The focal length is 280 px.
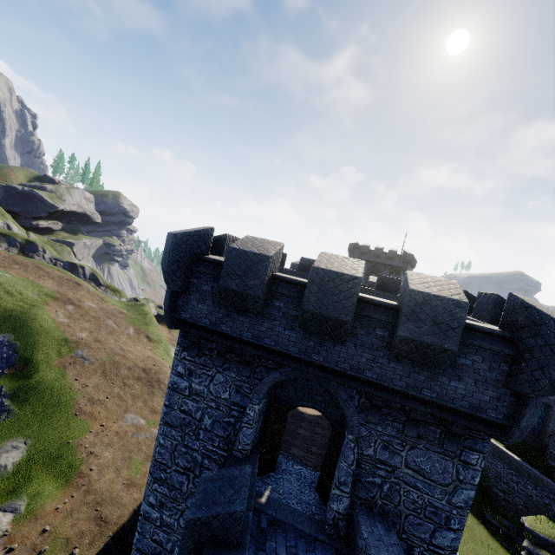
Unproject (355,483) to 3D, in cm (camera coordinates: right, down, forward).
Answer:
(228, 605, 815)

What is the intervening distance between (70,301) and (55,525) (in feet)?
95.7

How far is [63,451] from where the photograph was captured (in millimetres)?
20312

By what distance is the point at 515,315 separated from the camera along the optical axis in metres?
6.80

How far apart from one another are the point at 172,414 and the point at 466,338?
9.52 metres

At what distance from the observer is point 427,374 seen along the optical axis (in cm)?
722

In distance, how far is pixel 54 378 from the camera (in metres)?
25.5

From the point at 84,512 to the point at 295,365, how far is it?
60.7 ft

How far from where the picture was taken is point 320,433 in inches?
513

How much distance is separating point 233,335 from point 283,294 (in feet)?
6.64

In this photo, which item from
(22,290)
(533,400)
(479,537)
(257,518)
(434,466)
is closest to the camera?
(533,400)

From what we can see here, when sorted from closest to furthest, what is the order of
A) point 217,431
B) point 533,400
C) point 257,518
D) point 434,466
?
point 533,400 → point 434,466 → point 257,518 → point 217,431

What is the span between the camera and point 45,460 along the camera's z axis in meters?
19.6

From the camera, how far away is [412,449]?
775cm

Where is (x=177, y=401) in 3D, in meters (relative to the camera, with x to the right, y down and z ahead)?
(-3.52, 4.37, 9.75)

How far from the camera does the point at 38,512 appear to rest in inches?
632

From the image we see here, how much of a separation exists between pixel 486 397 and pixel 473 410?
1.48ft

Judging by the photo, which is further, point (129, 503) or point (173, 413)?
point (129, 503)

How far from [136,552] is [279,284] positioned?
11369 mm

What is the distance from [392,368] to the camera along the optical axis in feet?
24.4

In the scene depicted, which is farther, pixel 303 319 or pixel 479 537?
pixel 479 537

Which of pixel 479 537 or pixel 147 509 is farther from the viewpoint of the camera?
pixel 479 537

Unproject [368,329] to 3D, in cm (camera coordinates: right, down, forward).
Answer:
(248, 144, 761)
